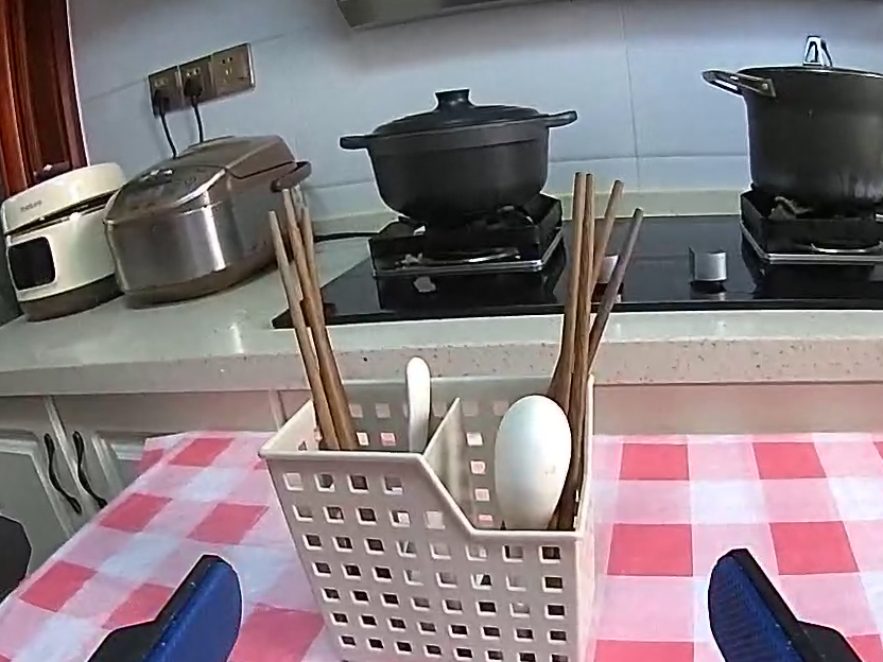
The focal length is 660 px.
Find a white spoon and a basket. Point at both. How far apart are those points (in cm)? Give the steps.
White spoon: pixel (534, 439), depth ~ 29.5 cm
Basket: pixel (410, 559), depth ~ 30.4 cm
Gap in the image plane ~ 8.2 cm
Depth gap = 30.4 - 29.5 = 0.9 cm
Distance = sqrt(gap in the image plane**2 + depth gap**2) = sqrt(8.2**2 + 0.9**2) = 8.2 cm
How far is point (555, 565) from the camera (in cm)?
28.6
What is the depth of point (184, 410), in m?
0.685
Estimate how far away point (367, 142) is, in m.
0.767
